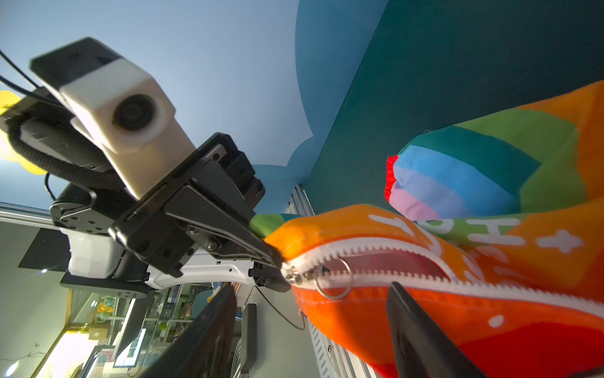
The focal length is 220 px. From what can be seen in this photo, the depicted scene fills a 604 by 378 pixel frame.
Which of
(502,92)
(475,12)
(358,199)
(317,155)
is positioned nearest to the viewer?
(502,92)

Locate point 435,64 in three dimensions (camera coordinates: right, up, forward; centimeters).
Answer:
(22.0, 19.3, 33.8)

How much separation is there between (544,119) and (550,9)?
0.137 metres

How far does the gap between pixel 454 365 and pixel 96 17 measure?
742 millimetres

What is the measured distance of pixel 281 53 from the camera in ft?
1.855

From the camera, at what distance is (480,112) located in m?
0.260

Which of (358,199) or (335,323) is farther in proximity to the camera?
(358,199)

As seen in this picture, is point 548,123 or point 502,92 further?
point 502,92

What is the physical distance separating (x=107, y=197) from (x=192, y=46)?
0.448 m

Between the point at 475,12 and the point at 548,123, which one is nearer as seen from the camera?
the point at 548,123

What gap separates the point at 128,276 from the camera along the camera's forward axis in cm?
36.7

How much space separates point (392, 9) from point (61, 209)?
0.683 m

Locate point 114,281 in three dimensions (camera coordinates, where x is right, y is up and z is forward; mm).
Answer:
(-295, -135, 356)

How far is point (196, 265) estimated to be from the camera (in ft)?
1.354

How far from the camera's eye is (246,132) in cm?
64.5

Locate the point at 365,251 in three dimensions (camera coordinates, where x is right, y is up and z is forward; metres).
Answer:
(0.032, -0.029, 0.111)

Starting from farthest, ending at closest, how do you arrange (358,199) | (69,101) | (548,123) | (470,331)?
1. (358,199)
2. (548,123)
3. (470,331)
4. (69,101)

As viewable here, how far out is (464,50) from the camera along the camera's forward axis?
29.6 centimetres

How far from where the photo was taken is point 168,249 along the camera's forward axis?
16.4 cm

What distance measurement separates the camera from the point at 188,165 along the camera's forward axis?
0.550ft

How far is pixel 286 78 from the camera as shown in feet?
1.960

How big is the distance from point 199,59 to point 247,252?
0.557 metres

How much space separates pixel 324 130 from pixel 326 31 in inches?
10.22
